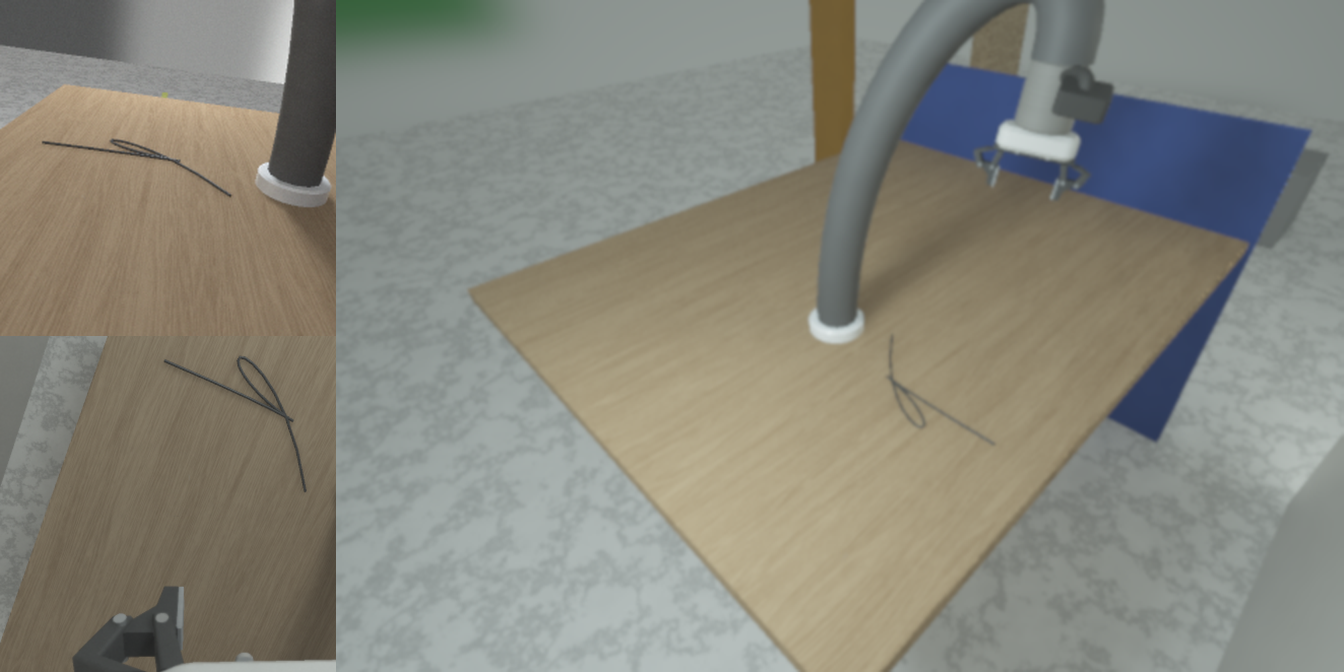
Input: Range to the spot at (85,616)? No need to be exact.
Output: I'd estimate 45 cm.
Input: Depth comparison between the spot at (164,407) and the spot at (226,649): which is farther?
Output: It's the spot at (226,649).
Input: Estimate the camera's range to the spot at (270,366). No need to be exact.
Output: That's 36 cm.
